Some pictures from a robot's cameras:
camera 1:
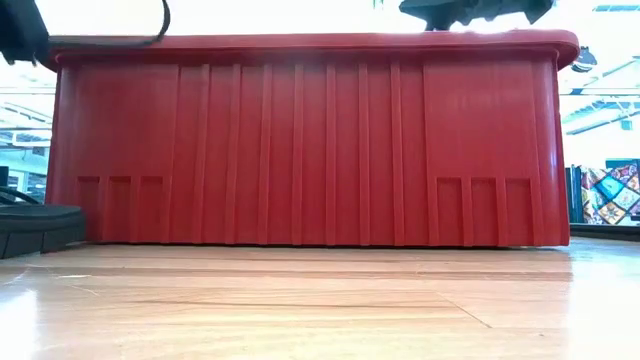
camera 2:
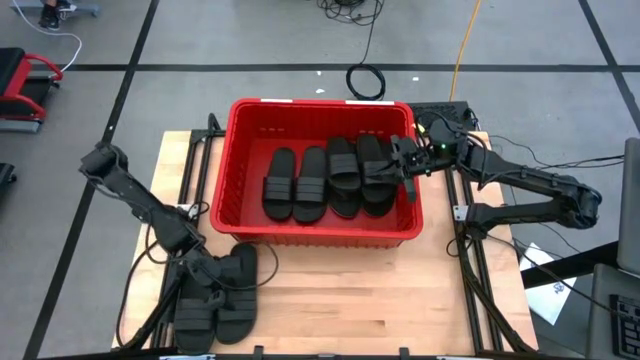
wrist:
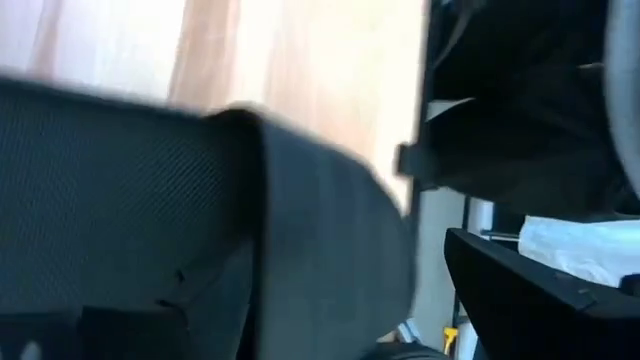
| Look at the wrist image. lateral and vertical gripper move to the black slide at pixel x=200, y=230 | Left by 51 millimeters, up by 3 millimeters. |
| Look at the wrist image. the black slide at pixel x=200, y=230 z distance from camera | 108 millimeters. |
